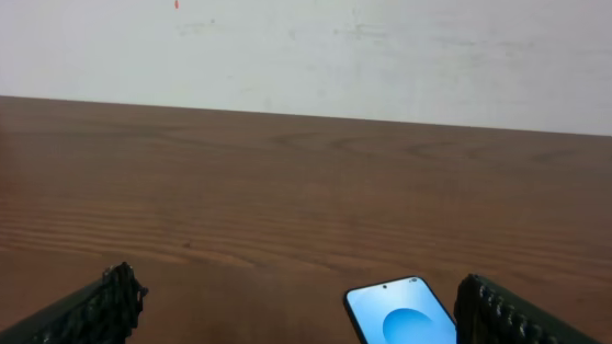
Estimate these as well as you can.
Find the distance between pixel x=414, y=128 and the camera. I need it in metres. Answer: 0.603
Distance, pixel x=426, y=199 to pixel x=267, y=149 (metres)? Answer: 0.223
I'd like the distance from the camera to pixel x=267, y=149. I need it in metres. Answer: 0.506
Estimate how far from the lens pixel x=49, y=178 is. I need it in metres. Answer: 0.408
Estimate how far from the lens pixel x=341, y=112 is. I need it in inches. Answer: 24.3
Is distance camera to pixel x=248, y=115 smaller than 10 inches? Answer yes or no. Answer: No.
